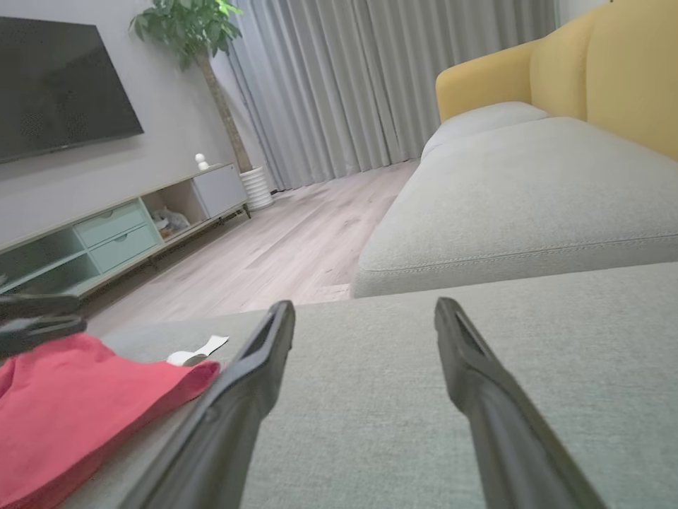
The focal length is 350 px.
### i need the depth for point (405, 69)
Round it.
11 ft.

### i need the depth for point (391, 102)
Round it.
11 ft.

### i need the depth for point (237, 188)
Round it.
10 ft.

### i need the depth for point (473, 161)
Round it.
3 ft.

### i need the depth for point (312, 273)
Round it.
5 ft.

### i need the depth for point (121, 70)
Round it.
9 ft.

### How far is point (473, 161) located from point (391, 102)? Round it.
9 ft.

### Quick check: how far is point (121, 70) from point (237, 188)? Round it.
4 ft.

